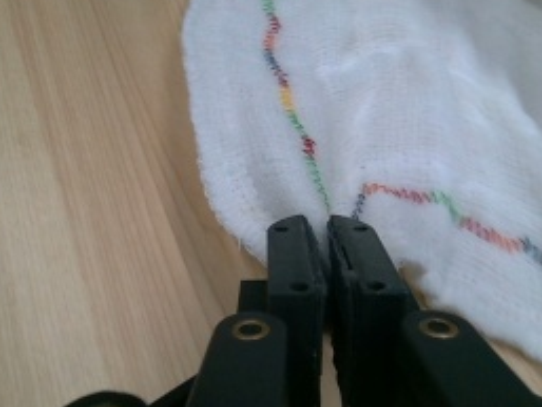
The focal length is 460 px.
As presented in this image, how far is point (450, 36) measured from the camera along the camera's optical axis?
17.0 cm

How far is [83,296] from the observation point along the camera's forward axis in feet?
0.399

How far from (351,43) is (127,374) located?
0.127 meters

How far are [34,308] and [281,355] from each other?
86mm

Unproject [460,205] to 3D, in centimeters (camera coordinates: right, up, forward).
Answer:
(5.1, -0.1, 12.1)

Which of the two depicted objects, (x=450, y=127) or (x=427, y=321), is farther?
(x=450, y=127)

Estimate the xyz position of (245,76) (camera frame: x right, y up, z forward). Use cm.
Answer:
(-0.7, 3.8, 13.9)

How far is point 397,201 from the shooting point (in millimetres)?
114

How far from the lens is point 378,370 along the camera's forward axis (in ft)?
0.241

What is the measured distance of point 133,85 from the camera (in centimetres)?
15.6

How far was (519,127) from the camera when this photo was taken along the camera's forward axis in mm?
149

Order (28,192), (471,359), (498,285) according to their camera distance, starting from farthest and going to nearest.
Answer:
(28,192) > (498,285) > (471,359)

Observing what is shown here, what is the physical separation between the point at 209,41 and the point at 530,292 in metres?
0.119

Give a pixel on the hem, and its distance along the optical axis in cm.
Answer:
(256, 195), 11.5 cm

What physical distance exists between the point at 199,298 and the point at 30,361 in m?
0.044

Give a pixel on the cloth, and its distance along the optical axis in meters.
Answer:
(488, 127), 0.147 meters

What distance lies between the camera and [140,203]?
0.444 feet

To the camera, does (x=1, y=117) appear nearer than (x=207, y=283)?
No

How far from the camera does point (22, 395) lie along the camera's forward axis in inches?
4.31
